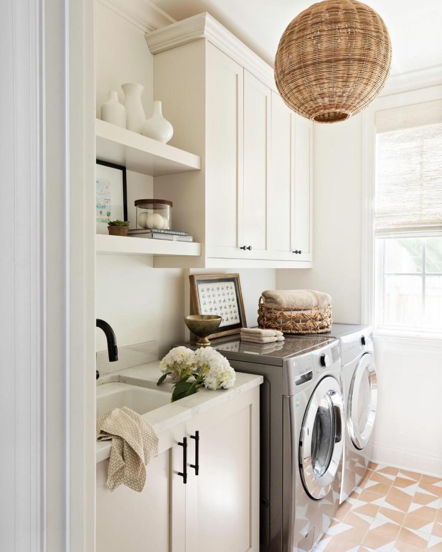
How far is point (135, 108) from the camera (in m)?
1.792
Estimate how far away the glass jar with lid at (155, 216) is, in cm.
179.5
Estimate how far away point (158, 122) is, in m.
1.782
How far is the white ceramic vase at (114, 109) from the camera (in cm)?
168.5
